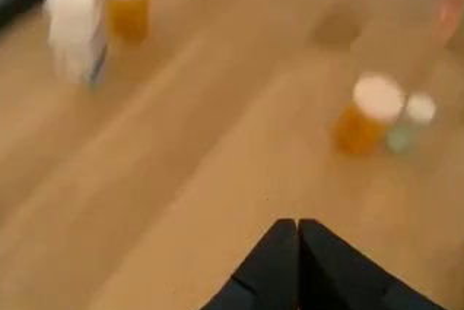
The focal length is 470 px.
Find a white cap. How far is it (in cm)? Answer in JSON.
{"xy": [377, 92], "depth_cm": 41.6}
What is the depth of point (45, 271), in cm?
36.0
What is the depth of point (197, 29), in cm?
51.0
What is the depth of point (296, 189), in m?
0.431
